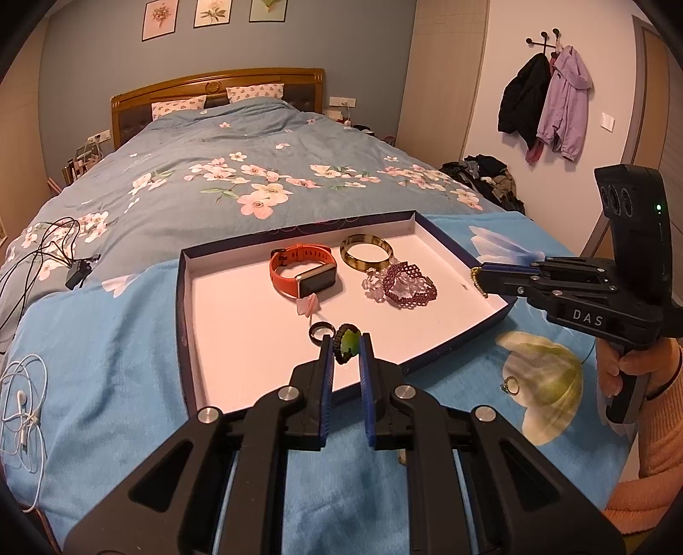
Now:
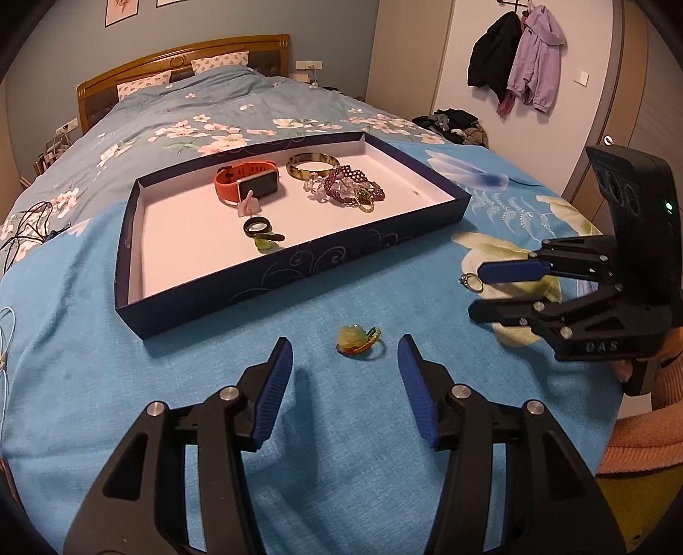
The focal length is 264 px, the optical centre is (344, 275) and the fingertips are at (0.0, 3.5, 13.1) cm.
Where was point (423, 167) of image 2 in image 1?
[473, 260]
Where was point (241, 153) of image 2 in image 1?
[294, 233]
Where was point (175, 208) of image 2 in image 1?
[226, 289]
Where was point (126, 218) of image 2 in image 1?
[178, 305]
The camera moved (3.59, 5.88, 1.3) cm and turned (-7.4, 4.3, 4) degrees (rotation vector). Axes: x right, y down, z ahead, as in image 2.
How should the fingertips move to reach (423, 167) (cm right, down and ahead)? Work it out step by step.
Match in image 1: (473, 260)
Lens distortion: too large to triangulate
Depth by eye ~ 26.9 cm
Right of the camera ~ 8.8 cm
Down from the camera ~ -12.1 cm
From the fingertips = (right, down, depth) - fingertips = (8.8, -12.1, 26.9) - (0.0, 3.5, 13.1) = (8.8, -15.6, 13.8) cm
If I closed now, would that point be between the fingertips? no
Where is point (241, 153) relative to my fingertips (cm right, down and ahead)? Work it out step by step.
Match in image 1: (294, 233)
Lens distortion: too large to triangulate
Depth by eye ~ 25.8 cm
Right of the camera ~ -11.7 cm
Down from the camera ~ -13.7 cm
From the fingertips = (right, down, depth) - fingertips = (-11.7, -13.7, 25.8) - (0.0, 3.5, 13.1) = (-11.7, -17.2, 12.7) cm
If I closed now, would that point be between the fingertips? no
